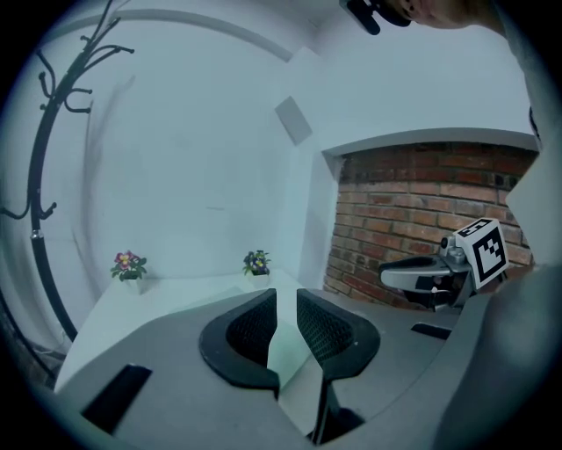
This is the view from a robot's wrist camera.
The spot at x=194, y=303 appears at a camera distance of 0.323 meters.
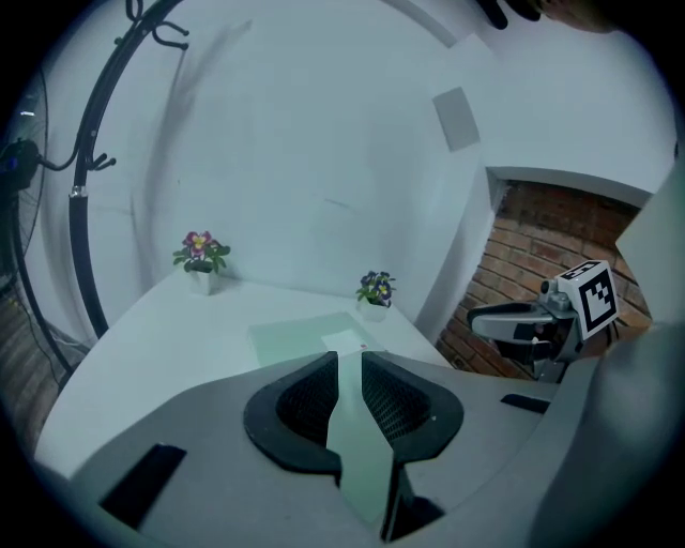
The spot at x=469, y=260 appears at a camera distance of 0.556 meters.
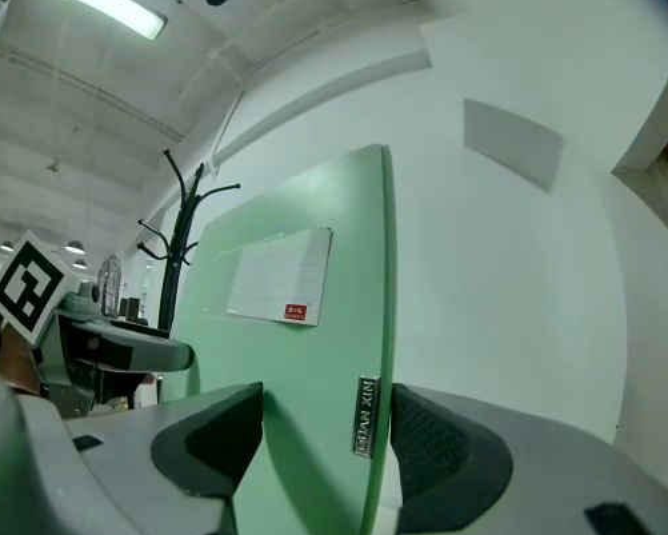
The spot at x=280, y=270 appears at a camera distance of 0.113 meters.
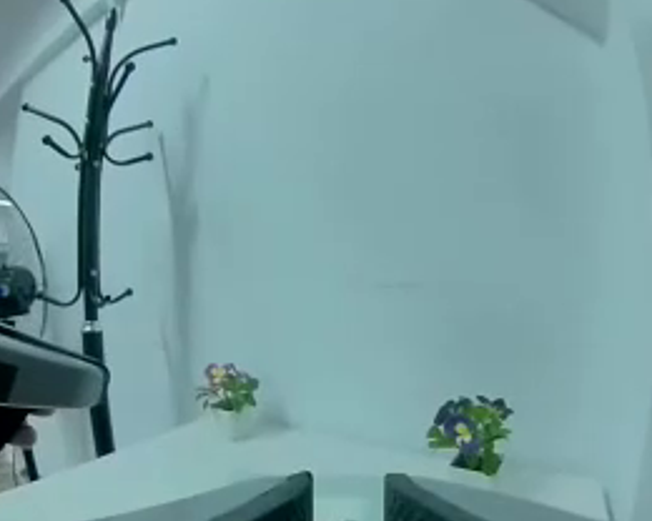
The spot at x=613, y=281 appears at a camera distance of 0.485 meters.
